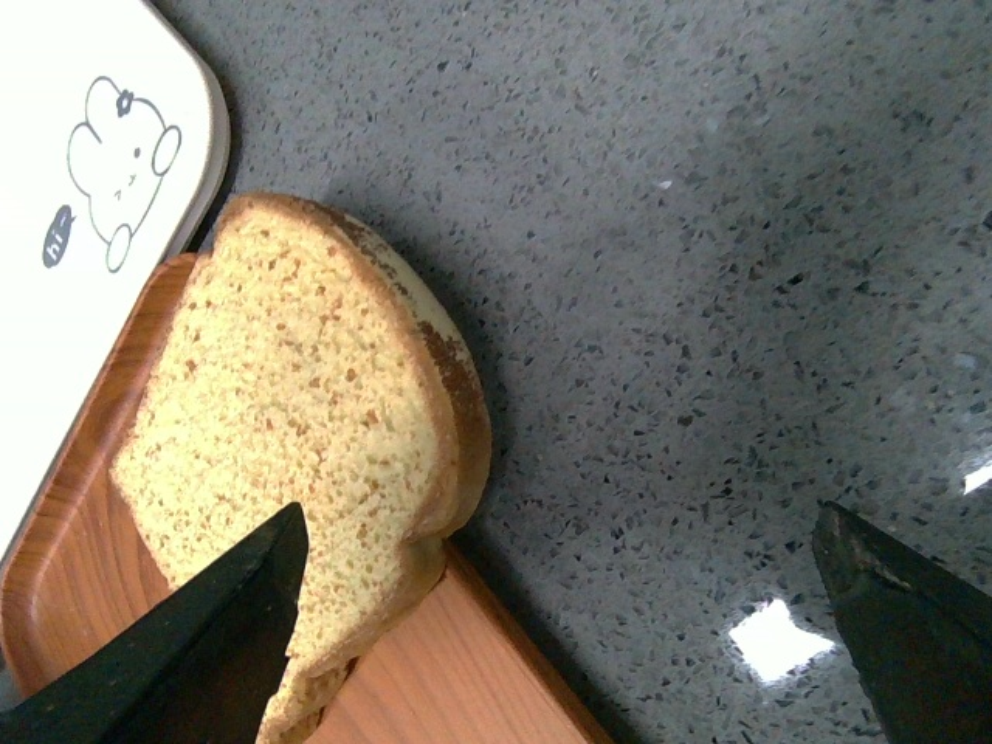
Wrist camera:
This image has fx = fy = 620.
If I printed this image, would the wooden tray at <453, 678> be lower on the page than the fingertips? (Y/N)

Y.

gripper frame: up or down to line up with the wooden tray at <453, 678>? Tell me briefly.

It's down in the gripper's frame.

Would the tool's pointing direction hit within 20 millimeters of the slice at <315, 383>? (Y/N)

N

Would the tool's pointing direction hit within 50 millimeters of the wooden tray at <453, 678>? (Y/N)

N

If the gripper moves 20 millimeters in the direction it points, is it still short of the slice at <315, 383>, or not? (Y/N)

Y

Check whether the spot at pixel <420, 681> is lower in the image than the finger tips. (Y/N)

Y.

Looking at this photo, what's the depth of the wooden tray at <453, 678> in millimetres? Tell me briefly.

Looks like 166 millimeters.

